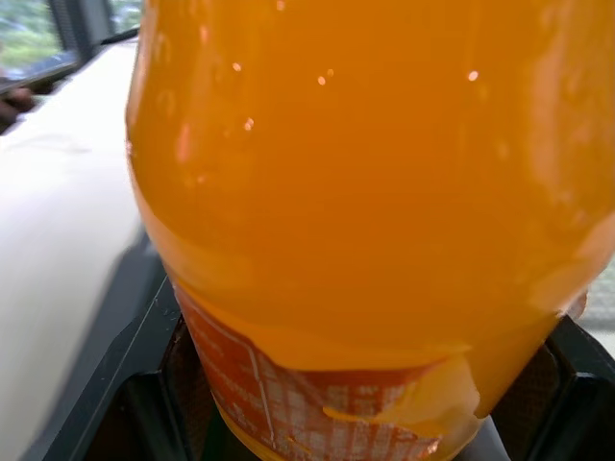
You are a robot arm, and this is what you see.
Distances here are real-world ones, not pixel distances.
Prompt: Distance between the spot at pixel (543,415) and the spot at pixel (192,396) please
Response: 61 mm

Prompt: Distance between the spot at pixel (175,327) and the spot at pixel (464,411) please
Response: 50 mm

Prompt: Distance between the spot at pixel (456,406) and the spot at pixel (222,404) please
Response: 40 mm

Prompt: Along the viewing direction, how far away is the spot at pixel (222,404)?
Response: 67 mm

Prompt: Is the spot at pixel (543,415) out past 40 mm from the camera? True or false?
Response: True

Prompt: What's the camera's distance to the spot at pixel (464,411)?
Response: 61 mm

